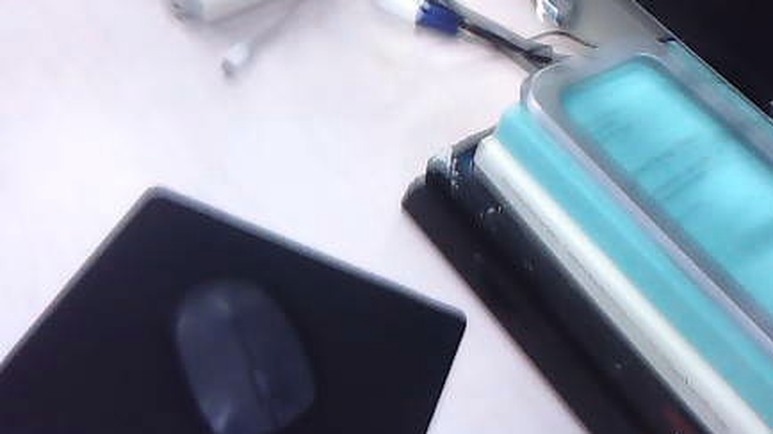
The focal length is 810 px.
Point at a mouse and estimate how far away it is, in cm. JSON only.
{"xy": [241, 358], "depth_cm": 43.3}
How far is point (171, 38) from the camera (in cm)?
63.0
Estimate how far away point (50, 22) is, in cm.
60.8
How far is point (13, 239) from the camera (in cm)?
48.3
